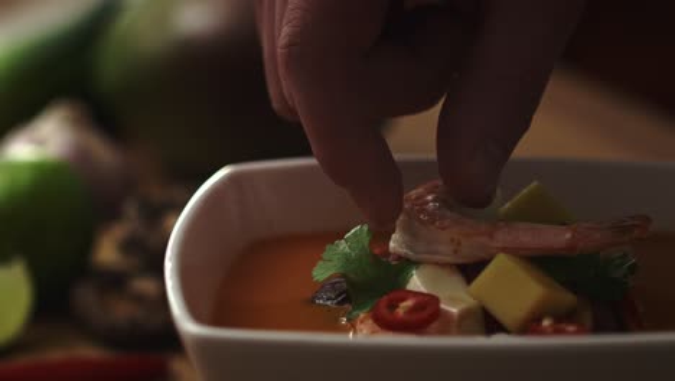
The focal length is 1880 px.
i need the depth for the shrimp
59.1 centimetres

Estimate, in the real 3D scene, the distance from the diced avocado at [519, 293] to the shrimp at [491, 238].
2.5 centimetres

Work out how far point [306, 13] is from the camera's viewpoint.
57.1 centimetres

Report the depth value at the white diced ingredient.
57.9 centimetres

